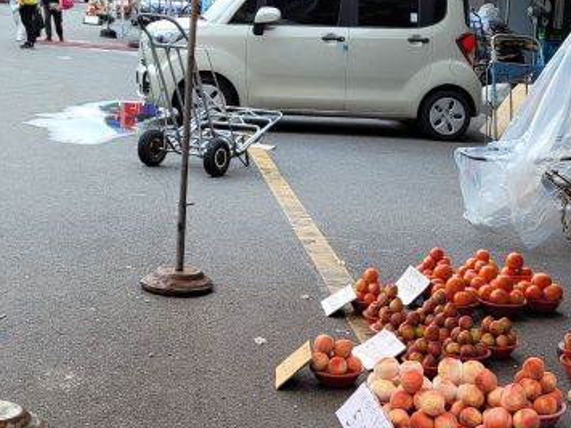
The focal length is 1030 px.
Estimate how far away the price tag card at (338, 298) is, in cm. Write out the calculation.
Edge pixels: (322, 310), (355, 290)
True span ~ 22.0 cm
Span in the image = sqrt((355 - 322)**2 + (310 - 290)**2) = 39 px
Distance from the camera = focal length * true span / span in the image = 1030 * 22.0 / 39 = 581.0 cm
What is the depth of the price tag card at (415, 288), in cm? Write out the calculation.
Edge pixels: (426, 274), (402, 304)
True span ~ 21.9 cm
Span in the image = sqrt((426 - 402)**2 + (304 - 274)**2) = 38 px
Distance from the camera = focal length * true span / span in the image = 1030 * 21.9 / 38 = 593.6 cm
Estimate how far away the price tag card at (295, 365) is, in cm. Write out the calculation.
Edge pixels: (274, 383), (311, 346)
True span ~ 24.3 cm
Span in the image = sqrt((311 - 274)**2 + (383 - 346)**2) = 52 px
Distance from the camera = focal length * true span / span in the image = 1030 * 24.3 / 52 = 481.3 cm
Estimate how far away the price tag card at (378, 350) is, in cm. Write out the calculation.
Edge pixels: (360, 362), (398, 337)
True span ~ 22.1 cm
Span in the image = sqrt((398 - 360)**2 + (362 - 337)**2) = 45 px
Distance from the camera = focal length * true span / span in the image = 1030 * 22.1 / 45 = 505.8 cm
